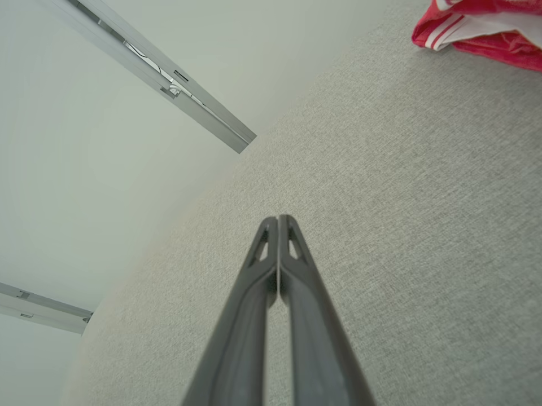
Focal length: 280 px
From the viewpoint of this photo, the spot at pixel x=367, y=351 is 158 millimeters away.
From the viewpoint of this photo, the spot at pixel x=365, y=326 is 165 millimeters away.
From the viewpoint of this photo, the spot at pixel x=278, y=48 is 628 millimeters away.
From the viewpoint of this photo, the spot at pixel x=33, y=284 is 1002 millimeters away.
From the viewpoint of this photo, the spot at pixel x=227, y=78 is 656 millimeters away.
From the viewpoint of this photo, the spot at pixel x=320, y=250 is 213 millimeters away.
